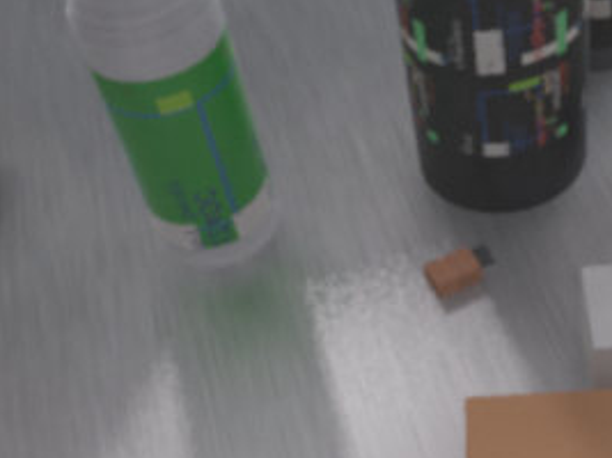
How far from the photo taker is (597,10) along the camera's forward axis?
2.003 ft

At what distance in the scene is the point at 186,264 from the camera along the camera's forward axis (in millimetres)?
595

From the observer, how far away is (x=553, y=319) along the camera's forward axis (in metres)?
0.530

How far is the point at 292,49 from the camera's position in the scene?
700 millimetres

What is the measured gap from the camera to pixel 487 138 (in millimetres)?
545
